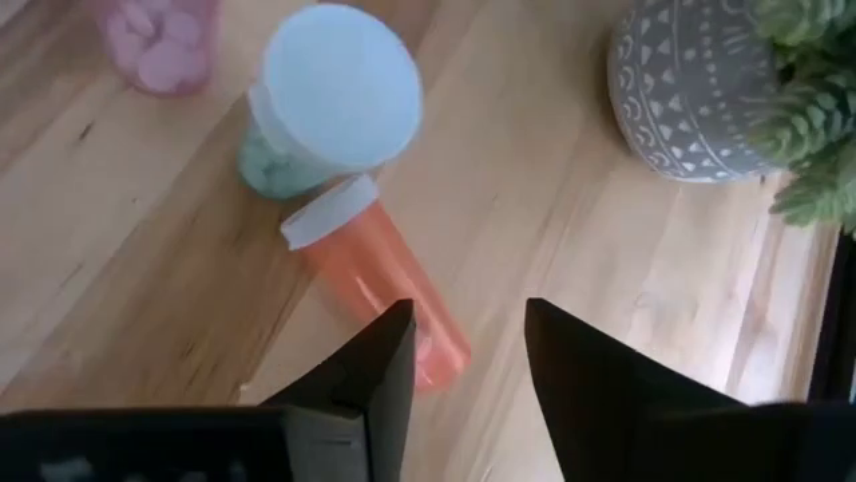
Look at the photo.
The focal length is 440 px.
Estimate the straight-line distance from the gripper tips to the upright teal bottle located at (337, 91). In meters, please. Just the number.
0.064

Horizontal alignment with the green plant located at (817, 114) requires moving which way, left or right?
right

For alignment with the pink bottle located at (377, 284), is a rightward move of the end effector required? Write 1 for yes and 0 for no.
0

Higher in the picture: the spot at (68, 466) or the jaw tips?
the jaw tips

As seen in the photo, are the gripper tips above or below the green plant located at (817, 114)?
below

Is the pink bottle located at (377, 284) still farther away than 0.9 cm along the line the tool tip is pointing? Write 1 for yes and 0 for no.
1

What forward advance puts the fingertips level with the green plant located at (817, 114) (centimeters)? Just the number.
2.2

